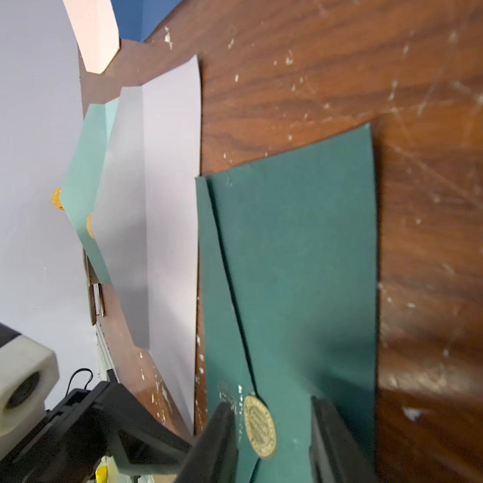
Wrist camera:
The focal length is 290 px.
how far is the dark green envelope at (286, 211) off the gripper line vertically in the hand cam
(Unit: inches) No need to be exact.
up by 2
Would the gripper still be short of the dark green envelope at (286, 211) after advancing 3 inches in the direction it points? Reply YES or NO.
NO
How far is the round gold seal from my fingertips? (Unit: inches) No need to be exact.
2
